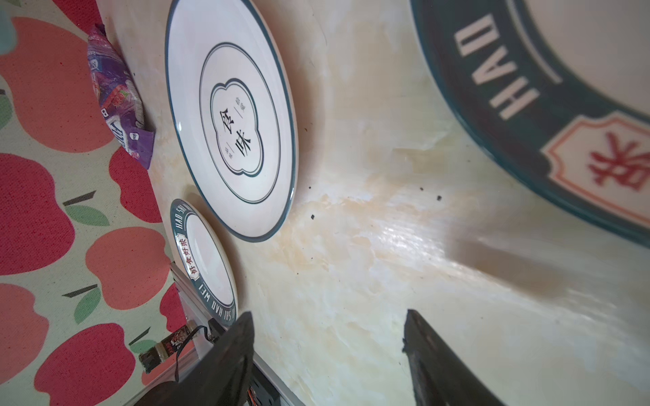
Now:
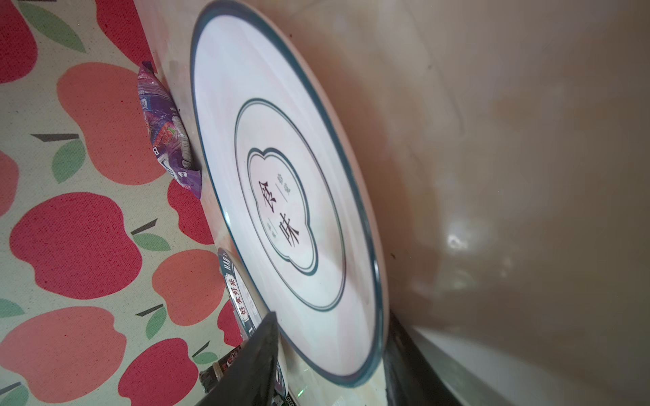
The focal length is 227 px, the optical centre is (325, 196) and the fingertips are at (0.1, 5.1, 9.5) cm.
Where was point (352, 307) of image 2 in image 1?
[281, 181]
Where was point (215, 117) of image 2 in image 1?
[184, 63]
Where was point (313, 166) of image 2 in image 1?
[260, 81]
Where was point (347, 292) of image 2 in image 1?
[280, 172]
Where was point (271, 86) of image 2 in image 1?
[236, 29]
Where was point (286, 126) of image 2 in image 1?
[243, 57]
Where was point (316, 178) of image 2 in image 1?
[262, 89]
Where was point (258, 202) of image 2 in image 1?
[218, 131]
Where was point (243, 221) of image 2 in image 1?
[203, 156]
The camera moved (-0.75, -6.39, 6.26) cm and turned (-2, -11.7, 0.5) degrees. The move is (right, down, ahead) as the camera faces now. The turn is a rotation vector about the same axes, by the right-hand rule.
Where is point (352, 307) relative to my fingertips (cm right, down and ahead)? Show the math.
In image 1: (281, 181)
Lens distortion: small
With the camera's turn undone = (281, 181) rotated by (2, 11.7, -0.5) degrees = (328, 174)
Shift in y = 174 − 307 = -133 px
Pixels from centre = 174 − 196 = -22 px
Depth = (focal length × move down − pixels from centre × move ahead) / shift = (227 × (-6.39) − (-22) × 6.26) / (-133) = (-1450.53 − (-137.72)) / (-133) = -1312.81 / (-133) = 9.9 cm
Right of the camera ≈ 1.2 cm
Down from the camera ≈ 4.5 cm
From the fingertips = (right, down, depth) − fingertips = (1.2, 4.5, 9.9) − (0.1, 5.1, 9.5) = (1.1, -0.6, 0.4) cm
Between the fingers? maybe
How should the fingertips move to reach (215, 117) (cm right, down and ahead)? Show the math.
In image 1: (184, 63)
Lens distortion: small, but non-square pixels can throw off triangulation
Depth by eye ≈ 15.9 cm
Right of the camera ≈ -7.7 cm
Down from the camera ≈ -5.2 cm
From the fingertips = (right, down, depth) − fingertips = (-7.7, -5.2, 15.9) − (0.1, 5.1, 9.5) = (-7.8, -10.3, 6.4) cm
Between the fingers? no
